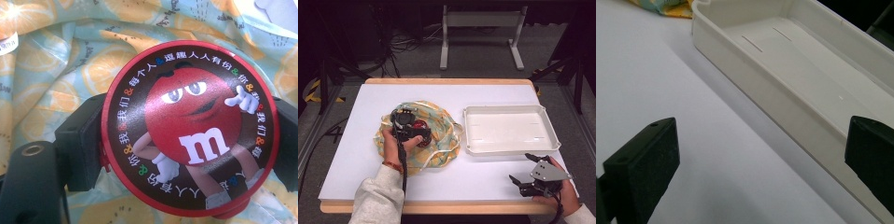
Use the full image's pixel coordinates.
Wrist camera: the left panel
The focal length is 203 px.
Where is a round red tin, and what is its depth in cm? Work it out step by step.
Location: (190, 126)
Opposite edges: (103, 122), (278, 134)
Span in pixels = √((278 - 103)² + (134 - 122)²) = 175 px
Actual span ≈ 7.0 cm
Distance from the camera = focal length · actual span / span in pixels = 203 · 7.0 / 175 = 8.1 cm
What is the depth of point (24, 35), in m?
0.124
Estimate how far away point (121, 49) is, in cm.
17.0
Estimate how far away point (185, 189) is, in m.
0.073
